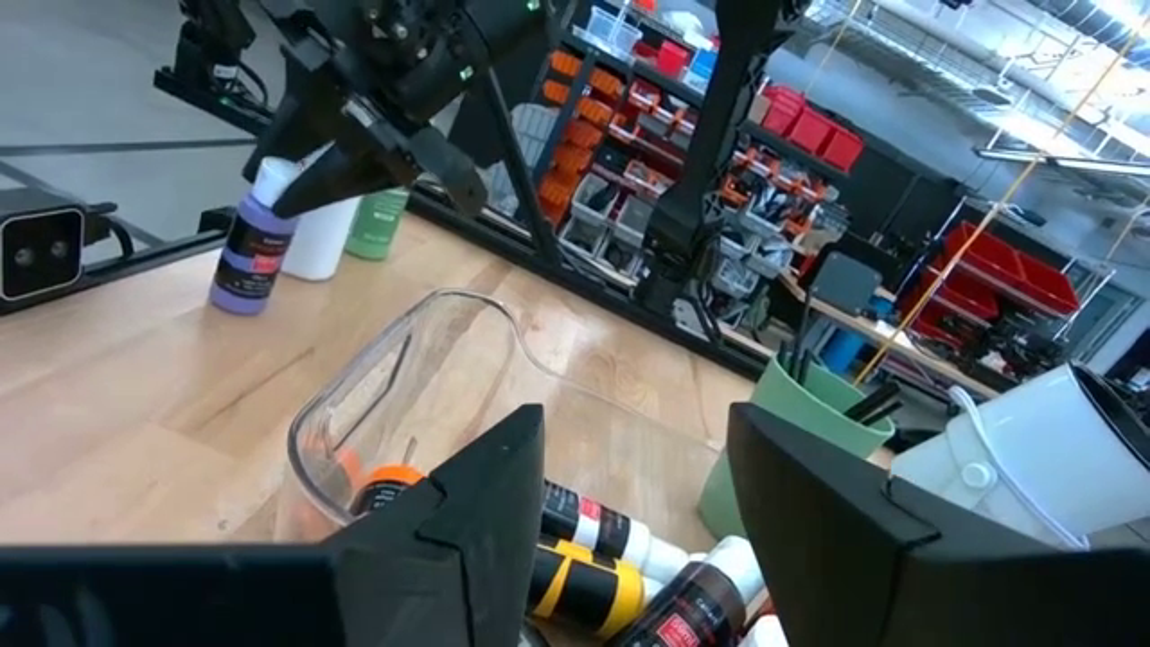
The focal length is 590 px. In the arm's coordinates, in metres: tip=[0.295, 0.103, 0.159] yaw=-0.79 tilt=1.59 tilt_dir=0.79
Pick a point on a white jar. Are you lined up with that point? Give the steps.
White jar: at (317, 238)
Going straight down, the gripper lands: below the image
Gap right in the image: about -0.175 m
Gap up in the image: about 0.328 m
Image right, in the arm's axes = (cos(yaw), sin(yaw)) = (cos(-0.79), sin(-0.79)) = (0.704, -0.710)
Image up, in the arm's axes = (-sin(yaw), cos(yaw)) = (0.710, 0.704)
Move = gap right * image right + gap up * image up = -0.175 * (0.704, -0.710) + 0.328 * (0.710, 0.704) = (0.110, 0.355) m
Goal = tip + move = (0.295, 0.103) + (0.110, 0.355) = (0.405, 0.458) m
Distance to move = sqrt(0.110^2 + 0.355^2) = 0.372 m
Lined up (within 0.02 m)? 0.372 >= 0.02, so no
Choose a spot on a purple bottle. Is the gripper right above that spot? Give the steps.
Purple bottle: at (254, 243)
Going straight down, the gripper lands: below the image
Gap right in the image: about -0.182 m
Gap up in the image: about 0.248 m
Image right, in the arm's axes = (cos(yaw), sin(yaw)) = (cos(-0.79), sin(-0.79)) = (0.704, -0.710)
Image up, in the arm's axes = (-sin(yaw), cos(yaw)) = (0.710, 0.704)
Move = gap right * image right + gap up * image up = -0.182 * (0.704, -0.710) + 0.248 * (0.710, 0.704) = (0.048, 0.304) m
Goal = tip + move = (0.295, 0.103) + (0.048, 0.304) = (0.343, 0.407) m
Distance to move = sqrt(0.048^2 + 0.304^2) = 0.308 m
Lined up (within 0.02 m)? 0.308 >= 0.02, so no
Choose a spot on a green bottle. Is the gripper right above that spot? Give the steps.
Green bottle: at (380, 223)
Going straight down, the gripper lands: below the image
Gap right in the image: about -0.155 m
Gap up in the image: about 0.410 m
Image right, in the arm's axes = (cos(yaw), sin(yaw)) = (cos(-0.79), sin(-0.79)) = (0.704, -0.710)
Image up, in the arm's axes = (-sin(yaw), cos(yaw)) = (0.710, 0.704)
Move = gap right * image right + gap up * image up = -0.155 * (0.704, -0.710) + 0.410 * (0.710, 0.704) = (0.182, 0.399) m
Goal = tip + move = (0.295, 0.103) + (0.182, 0.399) = (0.477, 0.502) m
Distance to move = sqrt(0.182^2 + 0.399^2) = 0.439 m
Lined up (within 0.02 m)? 0.439 >= 0.02, so no
